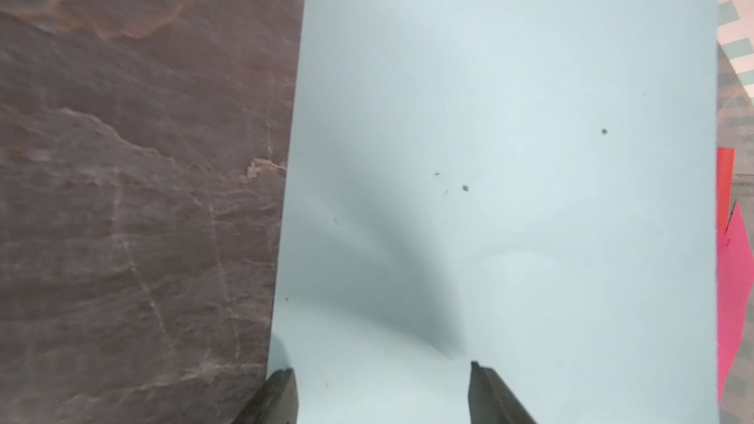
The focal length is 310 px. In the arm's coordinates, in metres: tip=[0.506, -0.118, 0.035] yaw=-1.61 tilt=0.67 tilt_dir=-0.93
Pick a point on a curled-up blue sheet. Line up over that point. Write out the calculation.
Curled-up blue sheet: pixel (507, 137)
Where the gripper would land: (360, 373)
Offset right in the image ≈ 0.045 m
Offset up in the image ≈ 0.074 m
Image right, in the arm's axes = (cos(yaw), sin(yaw)) = (cos(-1.61), sin(-1.61)) = (-0.039, -0.999)
Image up, in the arm's axes = (-sin(yaw), cos(yaw)) = (0.999, -0.039)
Move = offset right · image right + offset up · image up = 0.045 · (-0.039, -0.999) + 0.074 · (0.999, -0.039) = (0.072, -0.048) m
New position = tip + move = (0.506, -0.118) + (0.072, -0.048) = (0.578, -0.166) m
Length of the move = √(0.072² + (-0.048)²) = 0.087 m
Lined up before the move (within 0.02 m)? 0.087 ≥ 0.02, so no
